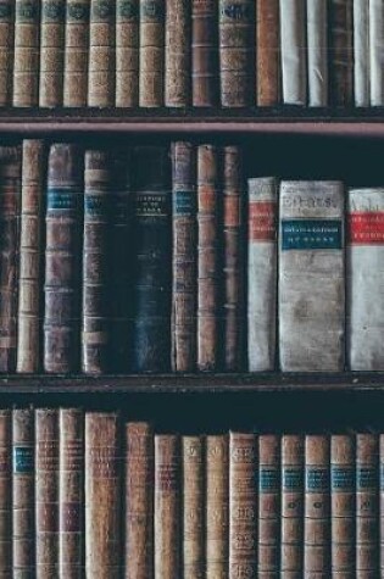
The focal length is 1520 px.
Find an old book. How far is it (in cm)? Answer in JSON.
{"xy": [29, 256], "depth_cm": 159.4}
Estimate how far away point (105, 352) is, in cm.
159.2
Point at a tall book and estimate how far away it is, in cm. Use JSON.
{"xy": [64, 257], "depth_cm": 159.4}
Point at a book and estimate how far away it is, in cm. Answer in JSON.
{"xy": [312, 276], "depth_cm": 159.6}
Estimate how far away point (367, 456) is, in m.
1.588
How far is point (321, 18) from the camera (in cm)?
158.2
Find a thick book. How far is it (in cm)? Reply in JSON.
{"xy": [262, 272], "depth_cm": 160.1}
